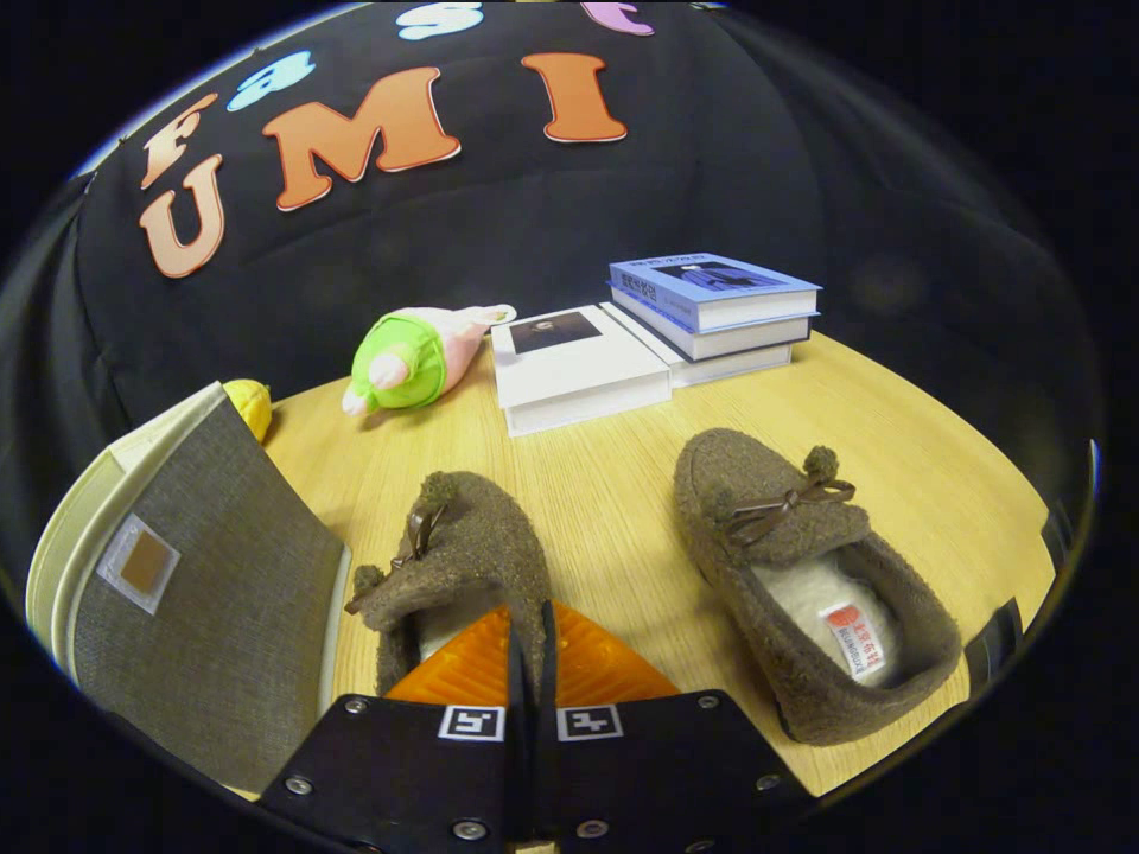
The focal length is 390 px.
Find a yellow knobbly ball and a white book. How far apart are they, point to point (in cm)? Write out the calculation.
Yellow knobbly ball: pixel (246, 393), depth ~ 45.2 cm
White book: pixel (578, 371), depth ~ 37.2 cm
Gap in the image plane ~ 46.5 cm
Depth gap = 45.2 - 37.2 = 8.0 cm
Distance = sqrt(gap in the image plane**2 + depth gap**2) = sqrt(46.5**2 + 8.0**2) = 47.2 cm
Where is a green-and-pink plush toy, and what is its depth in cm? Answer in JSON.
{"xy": [414, 354], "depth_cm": 37.7}
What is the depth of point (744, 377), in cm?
36.9
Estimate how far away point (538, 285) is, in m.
0.67
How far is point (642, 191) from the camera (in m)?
0.56
